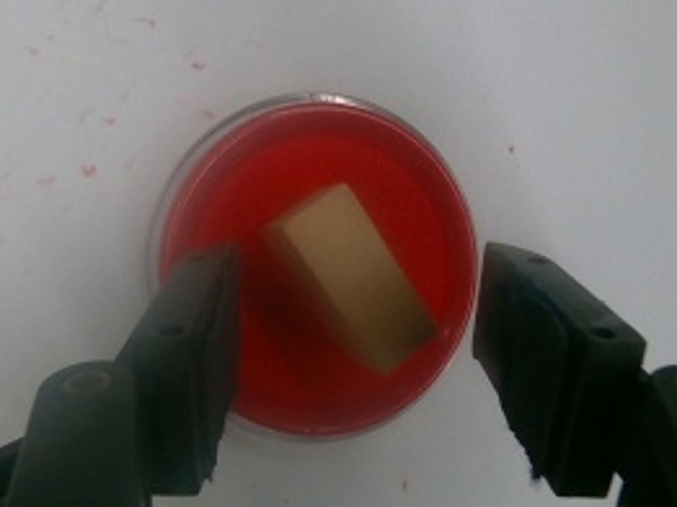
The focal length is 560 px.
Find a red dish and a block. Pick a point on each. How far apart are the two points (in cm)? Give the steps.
Red dish: pixel (301, 143), depth ≈ 12.9 cm
Block: pixel (324, 239), depth ≈ 10.6 cm
Gap across the image ≈ 2.4 cm
Depth gap = 12.9 - 10.6 = 2.3 cm
Distance = sqrt(gap across the image^2 + depth gap^2) = sqrt(2.4^2 + 2.3^2) = 3.3 cm
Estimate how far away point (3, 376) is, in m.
0.124
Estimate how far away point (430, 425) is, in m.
0.158
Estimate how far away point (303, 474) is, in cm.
14.7
